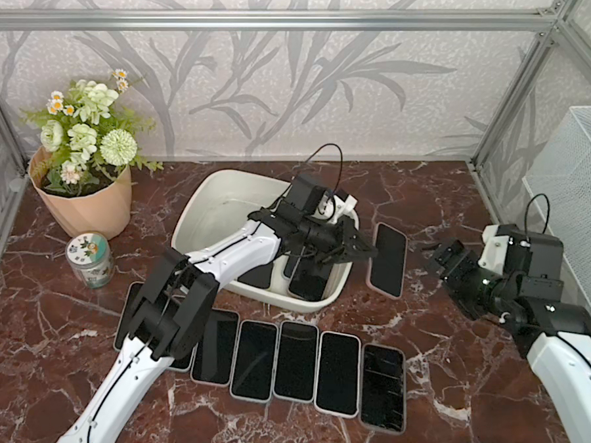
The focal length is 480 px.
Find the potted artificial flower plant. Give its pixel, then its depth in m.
(81, 172), 0.951 m
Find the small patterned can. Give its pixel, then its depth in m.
(89, 255), 0.950 m
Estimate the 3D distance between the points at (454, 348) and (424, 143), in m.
0.547
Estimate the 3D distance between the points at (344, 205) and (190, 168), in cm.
43.6
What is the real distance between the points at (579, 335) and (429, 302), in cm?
44.1
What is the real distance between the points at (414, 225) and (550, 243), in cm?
49.6
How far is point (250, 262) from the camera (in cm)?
74.2
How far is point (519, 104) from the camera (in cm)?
110.2
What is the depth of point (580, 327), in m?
0.550
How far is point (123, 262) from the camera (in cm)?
104.1
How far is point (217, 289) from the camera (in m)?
0.642
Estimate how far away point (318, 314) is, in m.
0.961
